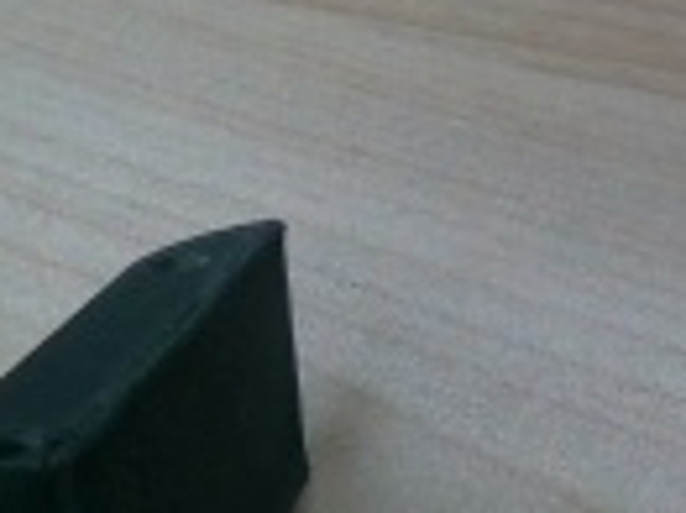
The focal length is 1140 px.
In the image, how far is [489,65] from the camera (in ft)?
0.40

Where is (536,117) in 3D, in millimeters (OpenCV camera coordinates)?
(20, -15, 118)

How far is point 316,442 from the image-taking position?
0.11 metres

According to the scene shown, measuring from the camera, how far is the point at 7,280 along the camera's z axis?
0.12 meters

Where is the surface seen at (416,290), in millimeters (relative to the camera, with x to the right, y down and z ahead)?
(7, 3, 112)

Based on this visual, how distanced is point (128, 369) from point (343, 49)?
2.51 inches

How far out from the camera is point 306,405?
10.9 centimetres

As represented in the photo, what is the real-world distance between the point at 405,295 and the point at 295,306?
1.1cm

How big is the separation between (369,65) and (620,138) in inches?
1.14

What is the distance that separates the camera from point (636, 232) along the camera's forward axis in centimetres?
10.9

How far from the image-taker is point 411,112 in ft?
0.40

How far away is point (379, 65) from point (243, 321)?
0.164ft

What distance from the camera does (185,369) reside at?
0.08 meters

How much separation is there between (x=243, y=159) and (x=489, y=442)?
4.0 cm

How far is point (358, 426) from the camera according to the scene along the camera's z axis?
10.7 centimetres

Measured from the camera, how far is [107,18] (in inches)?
5.36

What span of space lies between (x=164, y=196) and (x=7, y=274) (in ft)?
0.05

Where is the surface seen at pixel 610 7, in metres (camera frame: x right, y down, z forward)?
(0.029, -0.028, 0.122)
